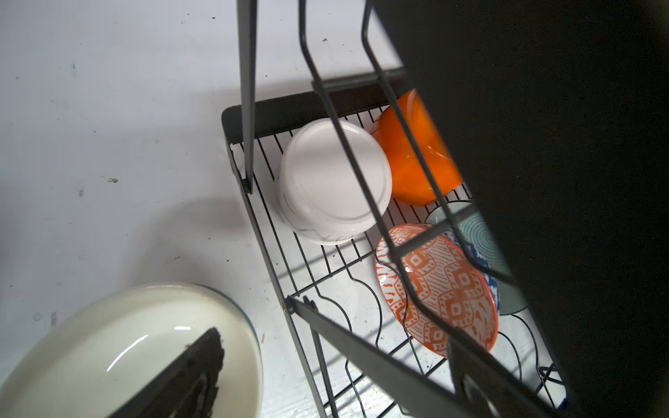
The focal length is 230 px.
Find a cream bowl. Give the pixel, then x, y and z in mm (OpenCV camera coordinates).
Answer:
(108, 326), at (-126, 64, 132)

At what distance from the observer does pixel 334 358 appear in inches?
9.24

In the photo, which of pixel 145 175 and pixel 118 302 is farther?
pixel 145 175

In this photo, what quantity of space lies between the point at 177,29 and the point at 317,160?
0.234 metres

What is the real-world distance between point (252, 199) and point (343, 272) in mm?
122

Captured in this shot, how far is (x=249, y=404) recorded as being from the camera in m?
0.141

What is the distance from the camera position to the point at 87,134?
216mm

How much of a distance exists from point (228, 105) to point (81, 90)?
5.08 inches

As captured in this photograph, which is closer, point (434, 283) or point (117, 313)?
point (117, 313)

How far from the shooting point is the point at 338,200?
0.646ft

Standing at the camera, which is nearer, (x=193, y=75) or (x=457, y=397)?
(x=457, y=397)

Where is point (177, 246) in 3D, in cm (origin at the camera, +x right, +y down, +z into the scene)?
(-14.4, 3.7, 21.7)

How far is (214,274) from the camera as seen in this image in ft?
0.721

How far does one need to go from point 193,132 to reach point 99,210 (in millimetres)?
104

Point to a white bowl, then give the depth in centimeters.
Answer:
(333,181), 19.9 centimeters

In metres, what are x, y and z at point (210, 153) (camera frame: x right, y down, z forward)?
(-0.128, -0.050, 0.246)

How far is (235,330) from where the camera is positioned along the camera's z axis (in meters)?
0.149

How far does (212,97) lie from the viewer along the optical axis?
26.1 cm

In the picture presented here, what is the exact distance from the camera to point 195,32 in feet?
0.896
